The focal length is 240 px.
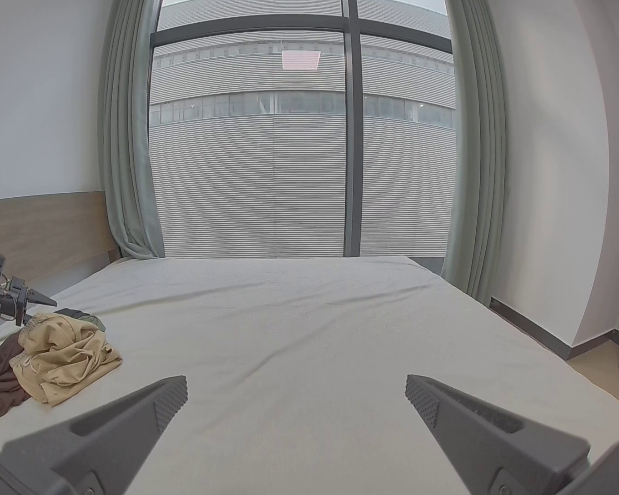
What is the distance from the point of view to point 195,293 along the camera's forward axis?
882mm

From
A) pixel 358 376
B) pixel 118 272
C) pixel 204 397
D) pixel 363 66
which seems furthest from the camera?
pixel 363 66

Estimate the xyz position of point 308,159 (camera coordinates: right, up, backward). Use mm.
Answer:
(-3, 578, -1508)

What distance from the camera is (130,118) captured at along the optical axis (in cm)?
113.4

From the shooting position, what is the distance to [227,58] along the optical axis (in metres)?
1.288

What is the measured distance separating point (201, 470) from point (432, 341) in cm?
61.9

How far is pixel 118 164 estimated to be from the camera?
1168 mm

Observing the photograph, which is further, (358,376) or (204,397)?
(358,376)

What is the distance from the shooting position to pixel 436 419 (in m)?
0.071

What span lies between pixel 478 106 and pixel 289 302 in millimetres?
1745

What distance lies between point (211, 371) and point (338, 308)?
0.468m

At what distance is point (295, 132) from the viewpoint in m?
1.460

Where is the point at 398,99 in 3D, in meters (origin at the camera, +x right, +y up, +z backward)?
(0.596, 0.982, -1.381)

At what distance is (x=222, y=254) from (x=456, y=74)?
2.068 metres

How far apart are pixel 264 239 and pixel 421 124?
1328mm

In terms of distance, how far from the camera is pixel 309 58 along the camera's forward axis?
1.366 metres

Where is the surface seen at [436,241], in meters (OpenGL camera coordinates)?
(0.903, 0.049, -1.570)

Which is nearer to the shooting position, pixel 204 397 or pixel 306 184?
pixel 204 397

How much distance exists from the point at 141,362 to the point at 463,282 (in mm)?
1835

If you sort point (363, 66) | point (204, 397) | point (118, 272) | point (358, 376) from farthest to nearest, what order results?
point (363, 66)
point (118, 272)
point (358, 376)
point (204, 397)

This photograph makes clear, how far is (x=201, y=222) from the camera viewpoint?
1.488 meters

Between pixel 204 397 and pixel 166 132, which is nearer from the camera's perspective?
pixel 204 397

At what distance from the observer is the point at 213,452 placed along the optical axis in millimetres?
281
